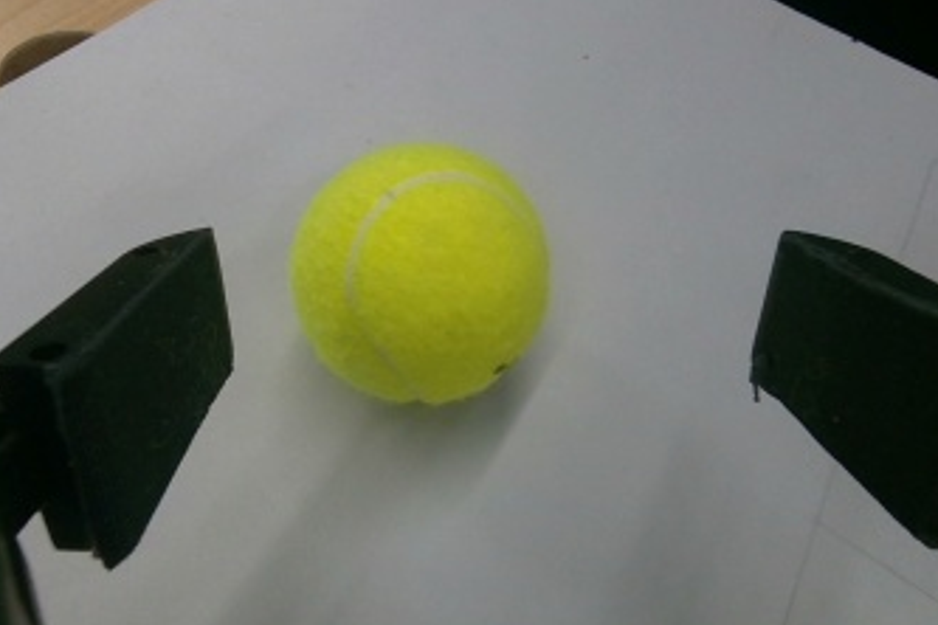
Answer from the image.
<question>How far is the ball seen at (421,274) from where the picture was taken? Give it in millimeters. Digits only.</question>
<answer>128</answer>
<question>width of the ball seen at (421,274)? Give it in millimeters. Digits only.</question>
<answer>61</answer>
